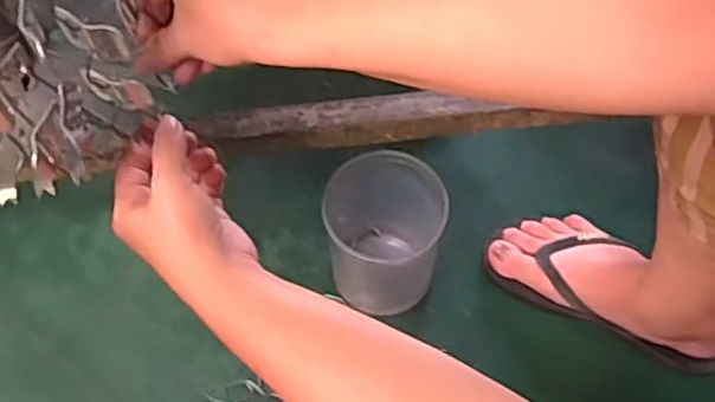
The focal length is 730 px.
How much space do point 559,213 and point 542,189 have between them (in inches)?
1.13

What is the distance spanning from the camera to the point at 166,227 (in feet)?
1.37

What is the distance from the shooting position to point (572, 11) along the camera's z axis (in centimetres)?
30.5

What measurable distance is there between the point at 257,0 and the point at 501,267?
0.41m

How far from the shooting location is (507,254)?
700 mm

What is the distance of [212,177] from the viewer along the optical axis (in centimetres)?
49.1

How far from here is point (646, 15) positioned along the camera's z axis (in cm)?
29.1

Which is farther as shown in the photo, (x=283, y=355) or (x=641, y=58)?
(x=283, y=355)

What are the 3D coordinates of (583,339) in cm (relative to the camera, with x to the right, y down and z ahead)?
(21.7, 13.4, 70.3)

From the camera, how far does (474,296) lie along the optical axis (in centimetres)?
71.7

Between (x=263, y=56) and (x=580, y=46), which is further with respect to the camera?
(x=263, y=56)

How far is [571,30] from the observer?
30.7 centimetres

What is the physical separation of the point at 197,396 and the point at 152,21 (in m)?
0.38

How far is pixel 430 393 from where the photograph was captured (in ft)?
1.19

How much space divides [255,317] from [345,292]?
0.32 meters

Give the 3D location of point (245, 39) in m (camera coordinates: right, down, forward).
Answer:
(-0.057, -0.082, 0.371)

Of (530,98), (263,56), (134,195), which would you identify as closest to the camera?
(530,98)

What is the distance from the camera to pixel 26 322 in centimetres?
71.5

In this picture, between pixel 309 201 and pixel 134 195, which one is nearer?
pixel 134 195

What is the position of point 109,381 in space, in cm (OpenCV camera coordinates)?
(-23.3, 17.0, 68.7)

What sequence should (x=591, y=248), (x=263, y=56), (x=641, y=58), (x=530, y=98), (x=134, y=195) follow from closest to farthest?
(x=641, y=58) < (x=530, y=98) < (x=263, y=56) < (x=134, y=195) < (x=591, y=248)

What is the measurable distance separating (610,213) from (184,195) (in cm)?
46.8

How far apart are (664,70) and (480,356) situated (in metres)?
0.44
